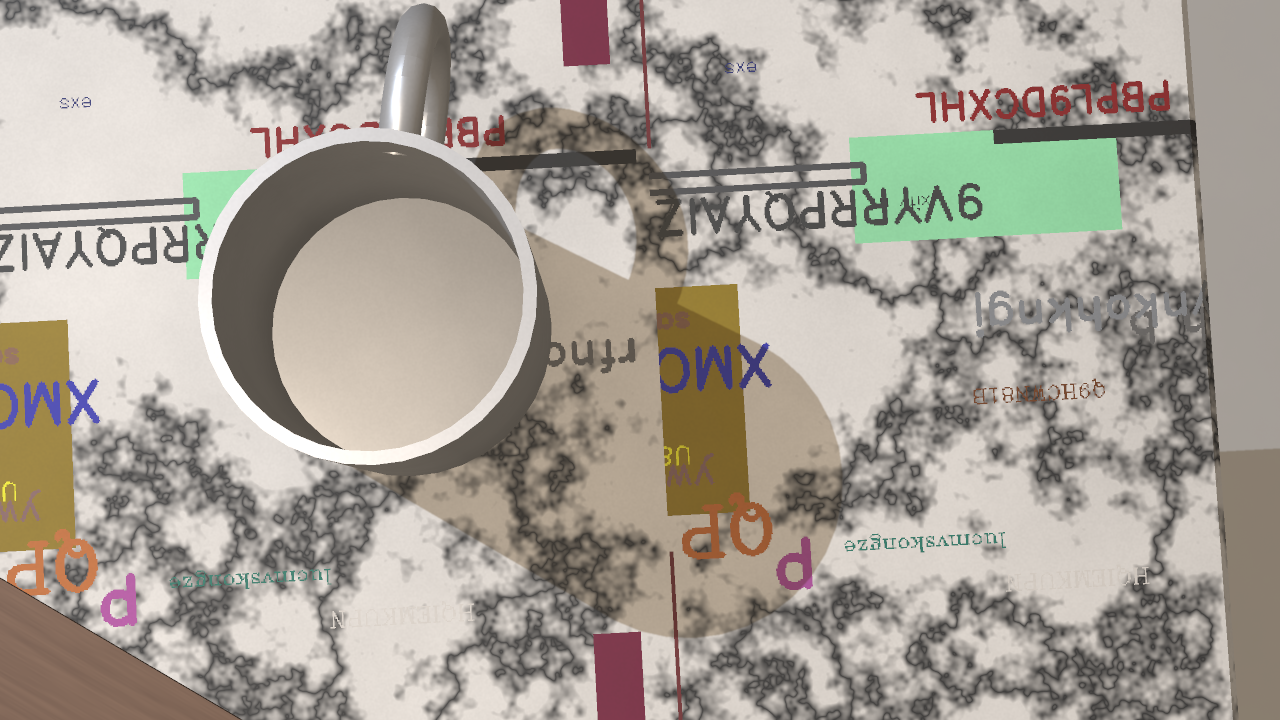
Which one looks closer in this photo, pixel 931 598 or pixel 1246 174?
pixel 931 598

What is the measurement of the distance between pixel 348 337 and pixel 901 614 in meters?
0.16

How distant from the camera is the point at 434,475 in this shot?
2.016 feet

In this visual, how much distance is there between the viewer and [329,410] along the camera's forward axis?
2.006ft

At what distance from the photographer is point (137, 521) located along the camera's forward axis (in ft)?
2.01

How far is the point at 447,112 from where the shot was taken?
598 millimetres

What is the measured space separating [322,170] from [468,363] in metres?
0.08

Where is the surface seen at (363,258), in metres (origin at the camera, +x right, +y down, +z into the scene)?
(-0.071, -0.026, 0.614)

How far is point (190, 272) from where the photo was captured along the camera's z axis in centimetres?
61.8

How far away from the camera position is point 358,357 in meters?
0.61

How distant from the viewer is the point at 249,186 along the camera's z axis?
1.728ft

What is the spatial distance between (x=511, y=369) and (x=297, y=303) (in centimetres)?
10.9

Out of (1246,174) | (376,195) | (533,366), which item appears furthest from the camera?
(1246,174)

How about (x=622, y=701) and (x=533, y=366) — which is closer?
(x=533, y=366)

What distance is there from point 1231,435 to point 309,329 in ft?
3.37

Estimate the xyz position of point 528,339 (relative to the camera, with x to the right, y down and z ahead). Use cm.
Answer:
(-2.4, -0.4, 52.4)

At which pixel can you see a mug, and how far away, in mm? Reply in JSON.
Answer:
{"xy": [378, 286], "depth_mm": 614}

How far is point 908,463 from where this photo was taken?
0.61 meters
